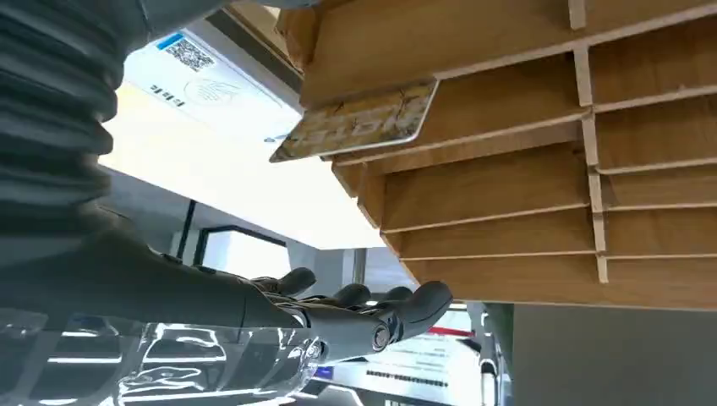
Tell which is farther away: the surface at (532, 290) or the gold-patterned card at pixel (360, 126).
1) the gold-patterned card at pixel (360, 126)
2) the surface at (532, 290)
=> 2
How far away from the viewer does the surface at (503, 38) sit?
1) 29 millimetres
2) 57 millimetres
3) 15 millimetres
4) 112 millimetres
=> 4
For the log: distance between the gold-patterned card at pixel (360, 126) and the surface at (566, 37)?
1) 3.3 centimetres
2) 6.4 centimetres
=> 2
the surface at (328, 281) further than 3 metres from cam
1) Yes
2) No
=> 2
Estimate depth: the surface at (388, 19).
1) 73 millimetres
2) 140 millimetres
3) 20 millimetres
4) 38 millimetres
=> 2
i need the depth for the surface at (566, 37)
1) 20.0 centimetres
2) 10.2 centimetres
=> 2
